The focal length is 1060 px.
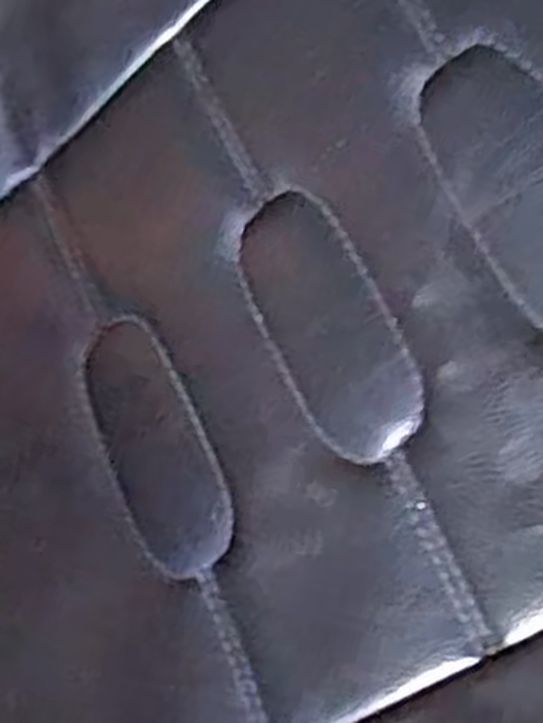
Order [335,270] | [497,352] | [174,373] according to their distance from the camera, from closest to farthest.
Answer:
1. [497,352]
2. [335,270]
3. [174,373]

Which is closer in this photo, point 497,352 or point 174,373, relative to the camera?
point 497,352

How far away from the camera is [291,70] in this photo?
1.445 ft

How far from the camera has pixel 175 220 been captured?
0.48 metres

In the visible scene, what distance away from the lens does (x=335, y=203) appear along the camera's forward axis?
17.19 inches

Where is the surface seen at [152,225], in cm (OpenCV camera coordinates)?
(-5.4, -6.3, 49.2)

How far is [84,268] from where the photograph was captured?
518 mm

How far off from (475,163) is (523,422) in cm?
10.0

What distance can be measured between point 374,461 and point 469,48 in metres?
0.17

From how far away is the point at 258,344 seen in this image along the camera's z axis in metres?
0.46

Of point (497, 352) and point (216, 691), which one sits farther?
point (216, 691)

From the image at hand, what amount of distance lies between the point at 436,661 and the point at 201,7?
29.2cm

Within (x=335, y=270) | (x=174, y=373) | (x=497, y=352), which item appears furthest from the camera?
(x=174, y=373)

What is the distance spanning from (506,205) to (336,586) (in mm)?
172

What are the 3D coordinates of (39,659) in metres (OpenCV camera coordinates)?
(-0.103, 0.133, 0.522)

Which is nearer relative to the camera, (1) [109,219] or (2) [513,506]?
(2) [513,506]

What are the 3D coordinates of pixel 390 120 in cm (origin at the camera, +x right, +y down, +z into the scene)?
(4.7, -9.6, 41.5)

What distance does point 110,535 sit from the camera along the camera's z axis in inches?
20.14

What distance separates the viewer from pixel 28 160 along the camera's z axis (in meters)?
0.53

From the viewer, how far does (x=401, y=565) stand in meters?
0.43

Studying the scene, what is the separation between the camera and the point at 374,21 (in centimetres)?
41.7

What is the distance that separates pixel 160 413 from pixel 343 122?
159mm

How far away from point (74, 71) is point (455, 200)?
20.5 cm
